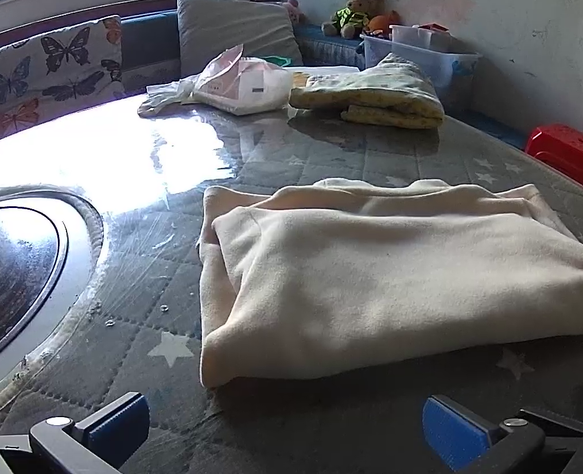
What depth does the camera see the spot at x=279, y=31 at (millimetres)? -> 1936 mm
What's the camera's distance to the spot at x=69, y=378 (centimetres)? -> 18.8 cm
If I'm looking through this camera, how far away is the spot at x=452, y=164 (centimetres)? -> 40.7 cm
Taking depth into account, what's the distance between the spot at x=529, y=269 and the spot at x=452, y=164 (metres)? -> 0.208 m
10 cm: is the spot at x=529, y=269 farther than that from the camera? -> yes
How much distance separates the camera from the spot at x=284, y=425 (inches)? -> 6.8 in
